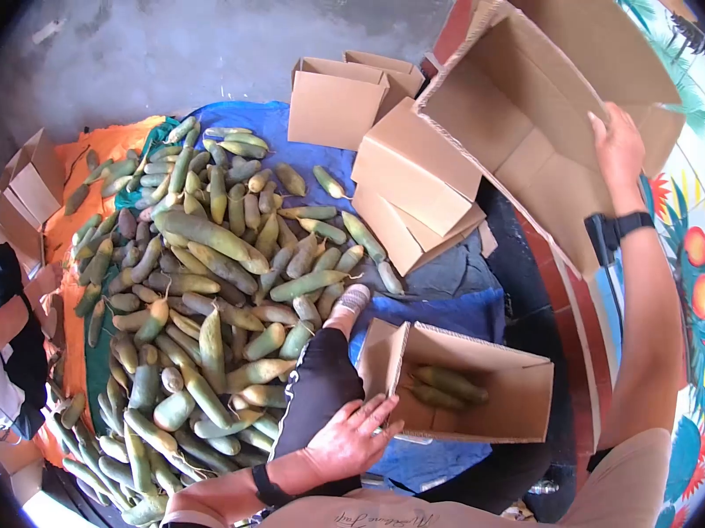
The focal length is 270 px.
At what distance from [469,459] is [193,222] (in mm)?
1162

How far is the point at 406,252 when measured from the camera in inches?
33.67

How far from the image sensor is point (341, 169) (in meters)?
1.067

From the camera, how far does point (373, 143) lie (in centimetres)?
67.0

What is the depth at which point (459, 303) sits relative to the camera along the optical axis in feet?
3.152

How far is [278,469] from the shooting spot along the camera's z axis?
28.1 centimetres

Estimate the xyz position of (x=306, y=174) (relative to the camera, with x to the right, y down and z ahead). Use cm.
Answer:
(-18.4, -35.6, 103.9)

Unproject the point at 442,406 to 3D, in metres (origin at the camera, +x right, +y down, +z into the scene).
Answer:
(0.245, 0.394, 0.644)

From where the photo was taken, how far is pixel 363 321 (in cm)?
87.4

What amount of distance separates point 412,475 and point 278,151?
52.11 inches

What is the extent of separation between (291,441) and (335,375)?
126 mm

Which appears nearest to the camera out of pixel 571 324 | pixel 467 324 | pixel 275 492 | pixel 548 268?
pixel 275 492

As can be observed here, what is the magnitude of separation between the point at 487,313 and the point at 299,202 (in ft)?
2.786

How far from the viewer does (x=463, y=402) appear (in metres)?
0.615

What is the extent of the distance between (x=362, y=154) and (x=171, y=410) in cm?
84.0

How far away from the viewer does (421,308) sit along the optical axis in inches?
35.60

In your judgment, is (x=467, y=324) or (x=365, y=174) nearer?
(x=365, y=174)

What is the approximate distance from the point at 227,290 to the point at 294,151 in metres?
0.667

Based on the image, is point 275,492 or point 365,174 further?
point 365,174

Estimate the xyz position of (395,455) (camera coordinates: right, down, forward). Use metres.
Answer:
(0.131, 0.602, 0.688)

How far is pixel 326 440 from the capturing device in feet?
1.023

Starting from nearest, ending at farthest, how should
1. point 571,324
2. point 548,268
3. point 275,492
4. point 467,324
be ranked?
point 275,492 → point 571,324 → point 548,268 → point 467,324

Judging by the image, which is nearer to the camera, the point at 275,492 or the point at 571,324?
the point at 275,492
